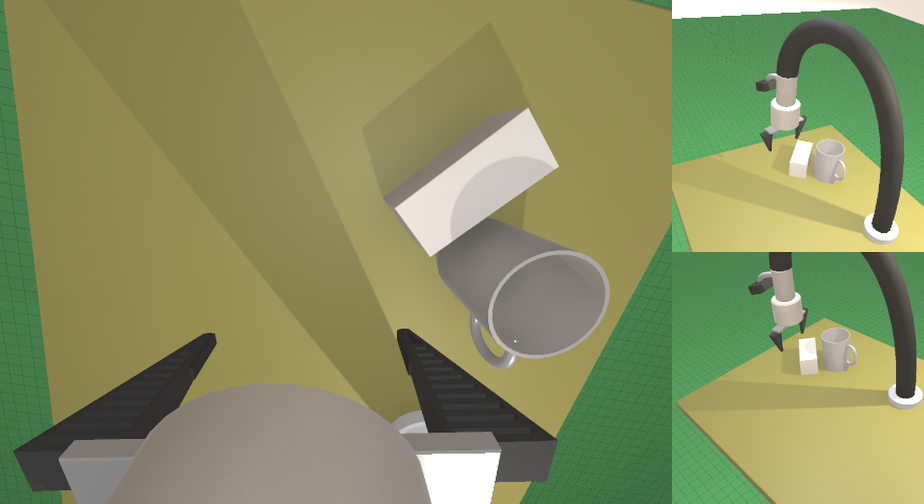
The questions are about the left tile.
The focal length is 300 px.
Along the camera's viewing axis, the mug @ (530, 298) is twenty-nine centimetres out.
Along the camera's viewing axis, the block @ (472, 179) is twenty-four centimetres out.
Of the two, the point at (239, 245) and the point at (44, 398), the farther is the point at (44, 398).
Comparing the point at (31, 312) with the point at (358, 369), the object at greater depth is the point at (31, 312).
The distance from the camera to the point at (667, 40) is twenty-six centimetres.
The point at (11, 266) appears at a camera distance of one hundred three centimetres.
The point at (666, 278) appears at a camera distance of one hundred eleven centimetres.
